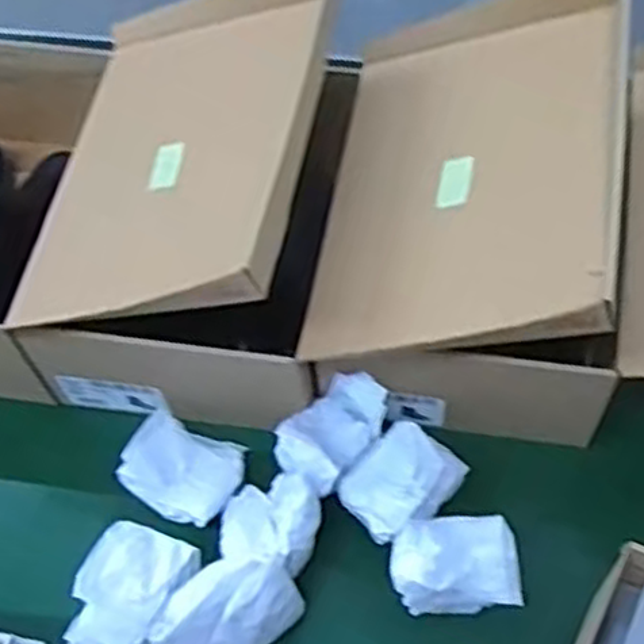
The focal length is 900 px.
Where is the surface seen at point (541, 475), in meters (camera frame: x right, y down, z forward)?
(0.207, 0.145, 0.827)

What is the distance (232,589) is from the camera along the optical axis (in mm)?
684

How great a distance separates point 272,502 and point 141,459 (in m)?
0.133

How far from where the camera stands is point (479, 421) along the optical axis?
0.818 m

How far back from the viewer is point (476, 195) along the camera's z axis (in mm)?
780

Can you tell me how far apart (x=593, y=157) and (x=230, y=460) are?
0.389 m

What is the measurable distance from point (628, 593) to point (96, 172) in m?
0.584

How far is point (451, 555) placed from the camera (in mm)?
701

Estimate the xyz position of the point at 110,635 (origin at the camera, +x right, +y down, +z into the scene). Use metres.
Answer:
(-0.169, 0.250, 0.692)

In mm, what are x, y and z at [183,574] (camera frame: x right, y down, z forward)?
(-114, 206, 716)

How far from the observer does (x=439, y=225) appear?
2.551ft

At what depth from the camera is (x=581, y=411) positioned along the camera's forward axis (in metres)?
0.812

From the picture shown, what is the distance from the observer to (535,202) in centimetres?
75.3

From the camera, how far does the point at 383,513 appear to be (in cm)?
71.7

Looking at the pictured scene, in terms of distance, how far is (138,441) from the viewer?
796 mm

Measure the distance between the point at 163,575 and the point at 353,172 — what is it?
39.1 cm
